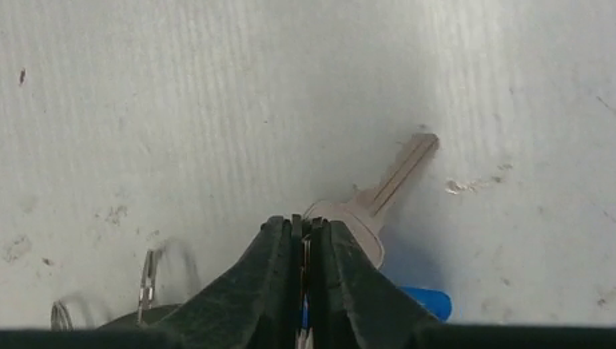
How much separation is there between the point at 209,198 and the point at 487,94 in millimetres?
88

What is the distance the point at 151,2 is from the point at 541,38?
0.11 meters

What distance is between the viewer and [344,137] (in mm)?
171

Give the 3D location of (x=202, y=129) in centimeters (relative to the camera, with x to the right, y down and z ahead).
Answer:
(-3.2, -1.4, 17.6)

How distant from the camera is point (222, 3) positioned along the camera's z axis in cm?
16.9

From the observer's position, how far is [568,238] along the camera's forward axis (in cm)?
16.7

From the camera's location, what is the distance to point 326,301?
0.10 meters

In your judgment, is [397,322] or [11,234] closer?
[397,322]

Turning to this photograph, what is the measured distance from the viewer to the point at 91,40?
176 millimetres

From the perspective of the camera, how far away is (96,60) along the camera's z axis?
0.18 metres

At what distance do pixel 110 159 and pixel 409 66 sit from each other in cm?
9.6

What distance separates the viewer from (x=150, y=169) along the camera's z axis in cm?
18.1

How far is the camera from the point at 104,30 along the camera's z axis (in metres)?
0.17

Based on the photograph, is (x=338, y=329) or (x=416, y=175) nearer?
(x=338, y=329)

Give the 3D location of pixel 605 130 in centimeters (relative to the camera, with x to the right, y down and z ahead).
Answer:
(8.4, -1.2, 16.1)

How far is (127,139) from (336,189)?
66 millimetres

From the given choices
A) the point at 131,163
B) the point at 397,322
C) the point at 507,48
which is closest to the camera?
the point at 397,322

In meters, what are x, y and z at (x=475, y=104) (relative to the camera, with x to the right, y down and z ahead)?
(0.048, -0.020, 0.164)

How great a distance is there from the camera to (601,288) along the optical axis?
16.8 centimetres

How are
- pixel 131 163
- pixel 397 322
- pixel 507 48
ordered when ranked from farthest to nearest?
pixel 131 163
pixel 507 48
pixel 397 322

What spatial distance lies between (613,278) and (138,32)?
0.518 ft

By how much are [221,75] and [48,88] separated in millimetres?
56

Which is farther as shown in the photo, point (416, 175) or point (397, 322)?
point (416, 175)
